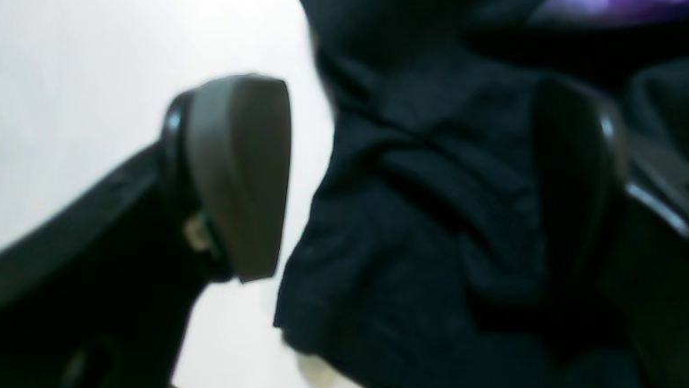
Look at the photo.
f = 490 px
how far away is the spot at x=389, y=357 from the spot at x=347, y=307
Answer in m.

Around 0.023 metres, point to point.

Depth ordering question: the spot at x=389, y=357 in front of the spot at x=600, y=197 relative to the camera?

no

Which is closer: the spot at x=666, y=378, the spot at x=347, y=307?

The spot at x=666, y=378 is the nearer one.

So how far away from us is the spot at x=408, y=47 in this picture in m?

Approximately 0.169 metres.

